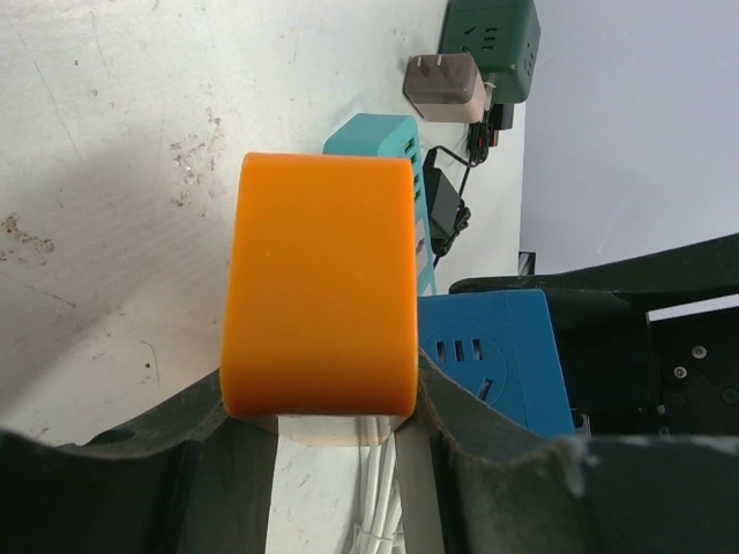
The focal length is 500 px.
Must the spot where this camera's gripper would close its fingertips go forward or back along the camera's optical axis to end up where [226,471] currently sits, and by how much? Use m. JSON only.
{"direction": "back", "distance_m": 0.068}

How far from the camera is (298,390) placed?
3.06 inches

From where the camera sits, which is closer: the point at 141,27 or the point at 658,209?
the point at 141,27

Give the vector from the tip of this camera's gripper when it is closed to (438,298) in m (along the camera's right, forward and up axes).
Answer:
(0.035, 0.040, 0.011)

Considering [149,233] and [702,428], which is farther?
[702,428]

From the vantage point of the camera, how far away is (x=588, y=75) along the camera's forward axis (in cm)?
63.0

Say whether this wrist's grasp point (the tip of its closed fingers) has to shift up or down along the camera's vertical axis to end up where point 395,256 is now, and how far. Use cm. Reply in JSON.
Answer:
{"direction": "up", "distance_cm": 2.2}

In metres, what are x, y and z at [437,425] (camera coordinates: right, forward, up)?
(0.011, 0.079, -0.023)

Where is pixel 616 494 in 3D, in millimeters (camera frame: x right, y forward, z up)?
(16, 32, -14)

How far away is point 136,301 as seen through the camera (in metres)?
0.17

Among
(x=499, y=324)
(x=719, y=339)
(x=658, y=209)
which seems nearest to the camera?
(x=499, y=324)

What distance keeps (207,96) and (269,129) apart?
0.04 m

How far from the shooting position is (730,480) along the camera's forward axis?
32mm

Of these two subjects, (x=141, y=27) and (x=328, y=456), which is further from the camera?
(x=328, y=456)

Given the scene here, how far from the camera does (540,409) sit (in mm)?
169

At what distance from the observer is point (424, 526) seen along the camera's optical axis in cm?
7.6

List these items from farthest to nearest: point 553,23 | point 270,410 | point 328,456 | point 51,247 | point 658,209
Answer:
point 658,209 → point 553,23 → point 328,456 → point 51,247 → point 270,410

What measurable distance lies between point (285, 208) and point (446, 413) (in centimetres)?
4.4

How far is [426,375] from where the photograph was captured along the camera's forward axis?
105 mm

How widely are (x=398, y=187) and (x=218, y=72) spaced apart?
0.13m

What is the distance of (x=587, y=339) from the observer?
0.768 feet

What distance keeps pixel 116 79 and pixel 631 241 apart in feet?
2.36

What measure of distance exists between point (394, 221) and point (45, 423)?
12.8cm

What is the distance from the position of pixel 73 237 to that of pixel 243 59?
0.313ft

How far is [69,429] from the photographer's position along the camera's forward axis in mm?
151

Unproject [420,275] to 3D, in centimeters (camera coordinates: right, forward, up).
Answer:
(3.2, 31.1, 0.1)

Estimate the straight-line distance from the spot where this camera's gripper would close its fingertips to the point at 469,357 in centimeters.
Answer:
5.5
